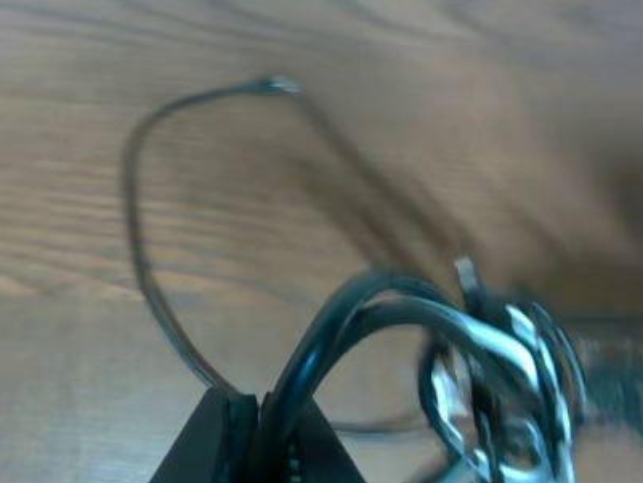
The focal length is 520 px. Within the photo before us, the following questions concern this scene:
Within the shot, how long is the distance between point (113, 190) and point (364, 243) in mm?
179

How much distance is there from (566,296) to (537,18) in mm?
228

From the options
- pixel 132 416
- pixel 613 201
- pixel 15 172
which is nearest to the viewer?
pixel 132 416

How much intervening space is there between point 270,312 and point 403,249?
103 mm

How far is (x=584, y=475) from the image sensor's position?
35.6 centimetres

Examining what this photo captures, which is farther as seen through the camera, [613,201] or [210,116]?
[613,201]

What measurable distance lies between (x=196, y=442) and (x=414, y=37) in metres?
0.407

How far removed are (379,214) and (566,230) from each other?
0.453 feet

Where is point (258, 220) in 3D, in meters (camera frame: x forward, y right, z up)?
(0.360, -0.044, 0.015)

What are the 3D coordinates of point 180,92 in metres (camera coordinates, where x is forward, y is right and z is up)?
(0.374, -0.104, 0.110)

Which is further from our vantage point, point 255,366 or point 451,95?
point 451,95

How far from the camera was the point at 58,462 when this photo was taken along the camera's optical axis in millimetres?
300

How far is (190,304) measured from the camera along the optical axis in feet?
1.109

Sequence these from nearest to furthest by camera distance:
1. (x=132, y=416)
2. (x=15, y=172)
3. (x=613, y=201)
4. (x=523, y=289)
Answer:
(x=132, y=416), (x=15, y=172), (x=523, y=289), (x=613, y=201)

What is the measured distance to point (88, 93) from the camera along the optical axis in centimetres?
36.1

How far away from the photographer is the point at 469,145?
0.403 meters

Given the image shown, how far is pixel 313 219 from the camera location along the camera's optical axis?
1.204 feet

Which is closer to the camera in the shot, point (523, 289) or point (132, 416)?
point (132, 416)

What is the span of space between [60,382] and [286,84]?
261 mm

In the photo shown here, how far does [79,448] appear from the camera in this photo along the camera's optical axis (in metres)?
0.304

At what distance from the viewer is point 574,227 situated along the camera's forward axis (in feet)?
1.313

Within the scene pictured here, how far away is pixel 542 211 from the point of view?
399 mm

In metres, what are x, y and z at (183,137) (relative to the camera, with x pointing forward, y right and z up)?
(0.366, -0.100, 0.075)
